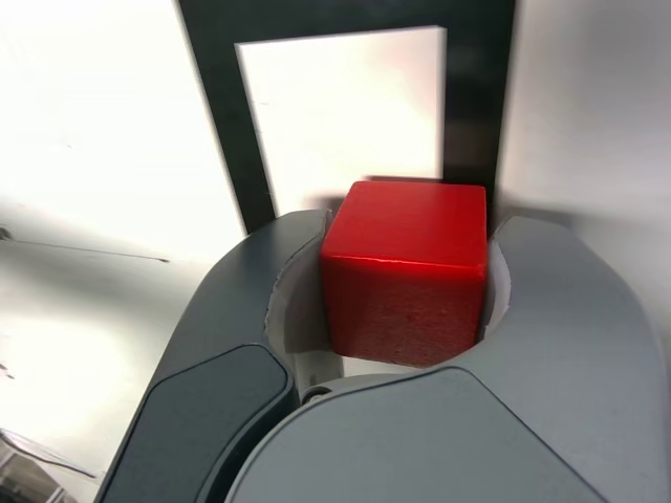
**Question:** I'd like to know the width of the red cube at (405, 274).
**Answer:** 3.9 cm

**Question:** Estimate the distance from the camera to the red cube at (405, 274).
**Answer:** 9.8 cm

